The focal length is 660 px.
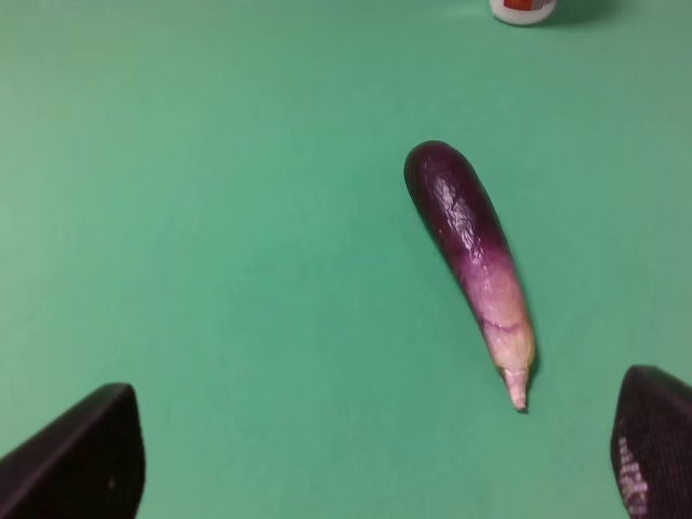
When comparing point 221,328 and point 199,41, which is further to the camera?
point 199,41

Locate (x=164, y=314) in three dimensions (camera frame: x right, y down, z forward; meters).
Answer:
(-0.094, 0.031, 0.344)

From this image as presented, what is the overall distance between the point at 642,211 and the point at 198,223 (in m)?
0.254

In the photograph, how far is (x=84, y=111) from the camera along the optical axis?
43.2 cm

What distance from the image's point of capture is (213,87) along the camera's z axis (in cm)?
44.4

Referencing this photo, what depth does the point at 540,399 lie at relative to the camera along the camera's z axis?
0.313m

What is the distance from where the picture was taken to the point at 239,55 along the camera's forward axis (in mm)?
463

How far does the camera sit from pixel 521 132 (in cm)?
41.3

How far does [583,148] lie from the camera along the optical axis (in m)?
0.405

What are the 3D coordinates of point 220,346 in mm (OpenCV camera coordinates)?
(-63, 46, 333)

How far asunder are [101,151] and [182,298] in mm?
126

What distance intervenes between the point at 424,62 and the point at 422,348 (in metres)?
0.219

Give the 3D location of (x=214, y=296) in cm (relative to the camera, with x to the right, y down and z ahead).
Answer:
(-6.9, 2.2, 35.0)

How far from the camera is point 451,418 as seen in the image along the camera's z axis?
0.309m

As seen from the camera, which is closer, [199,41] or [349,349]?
[349,349]

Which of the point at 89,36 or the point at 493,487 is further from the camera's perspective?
the point at 89,36

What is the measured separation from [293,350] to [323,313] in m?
0.026

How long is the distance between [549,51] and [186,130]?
25.3 cm

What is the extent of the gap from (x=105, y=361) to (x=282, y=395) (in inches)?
3.58

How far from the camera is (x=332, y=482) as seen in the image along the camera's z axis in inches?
11.49

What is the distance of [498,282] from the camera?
12.49 inches
